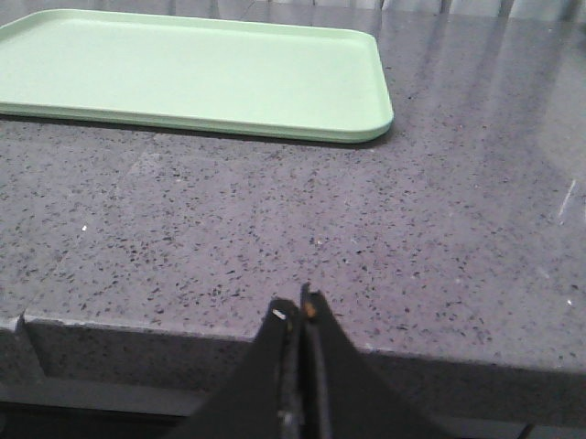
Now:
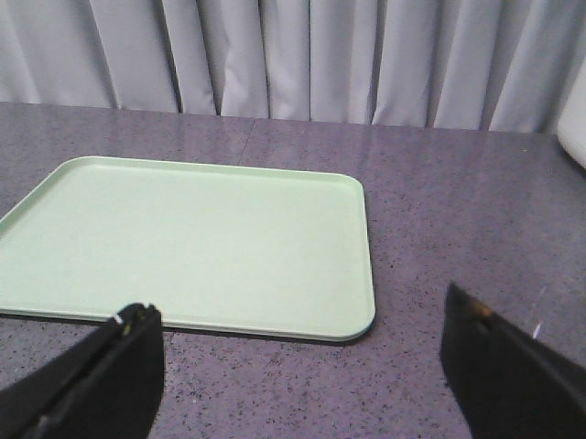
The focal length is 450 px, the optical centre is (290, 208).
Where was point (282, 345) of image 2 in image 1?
[284, 146]
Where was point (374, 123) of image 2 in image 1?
[385, 8]
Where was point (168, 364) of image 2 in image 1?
[148, 154]
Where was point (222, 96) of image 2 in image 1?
out of view
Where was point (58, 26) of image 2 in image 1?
out of view
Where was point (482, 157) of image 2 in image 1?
[505, 33]
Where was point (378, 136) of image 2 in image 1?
[389, 16]
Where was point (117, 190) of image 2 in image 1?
[97, 35]
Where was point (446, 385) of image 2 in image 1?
[480, 179]
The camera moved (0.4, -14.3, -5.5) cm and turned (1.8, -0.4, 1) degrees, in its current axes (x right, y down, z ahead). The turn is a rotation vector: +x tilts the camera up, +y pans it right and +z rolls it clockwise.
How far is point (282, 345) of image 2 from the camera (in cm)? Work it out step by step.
Same point in image 1: (284, 146)
Lens distortion: small
Without the rotation = (284, 146) rotated by (-1.8, 0.4, -1) degrees = (286, 160)
Parallax in y = 160 - 345 = -185 px
Pixels from centre = 160 - 208 = -48 px
Depth = (focal length × move down - pixels from centre × move ahead) / parallax = (450 × (-14.3) - (-48) × (-5.5)) / (-185) = (-6435 - 264) / (-185) = -6699 / (-185) = 36.2 cm
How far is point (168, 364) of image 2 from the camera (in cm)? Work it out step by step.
Same point in image 1: (148, 154)
Lens distortion: small
Without the rotation = (148, 154) rotated by (-1.8, 0.4, -1) degrees = (151, 171)
Parallax in y = 171 - 364 = -193 px
Pixels from centre = 171 - 208 = -37 px
Depth = (focal length × move down - pixels from centre × move ahead) / parallax = (450 × (-14.3) - (-37) × (-5.5)) / (-193) = (-6435 - 203.5) / (-193) = -6638.5 / (-193) = 34.4 cm
